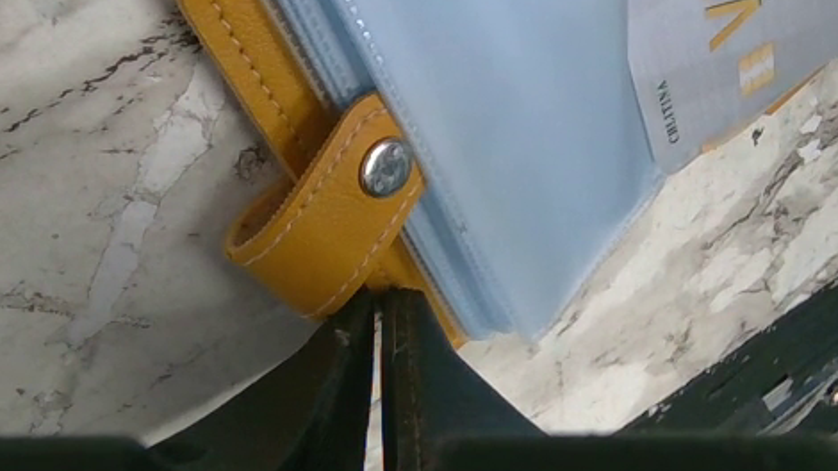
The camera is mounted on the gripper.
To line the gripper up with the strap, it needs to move 0.008 meters to the left.
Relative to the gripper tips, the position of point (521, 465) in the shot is lower.
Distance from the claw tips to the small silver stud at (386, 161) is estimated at 0.042 meters.
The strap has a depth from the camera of 0.115 meters.
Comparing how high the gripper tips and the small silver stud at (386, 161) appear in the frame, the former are lower.
